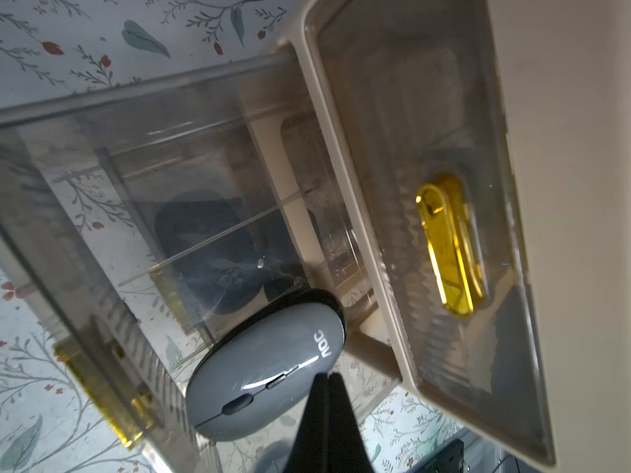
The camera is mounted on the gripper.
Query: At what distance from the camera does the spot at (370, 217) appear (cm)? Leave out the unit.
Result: 12.4
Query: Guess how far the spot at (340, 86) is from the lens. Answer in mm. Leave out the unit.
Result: 110
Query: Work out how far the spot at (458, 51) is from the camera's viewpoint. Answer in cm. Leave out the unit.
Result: 7.3
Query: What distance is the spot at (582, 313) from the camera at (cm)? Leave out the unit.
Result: 7.2
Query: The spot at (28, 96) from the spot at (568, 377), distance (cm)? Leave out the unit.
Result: 31.3
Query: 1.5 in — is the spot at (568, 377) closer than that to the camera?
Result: No.
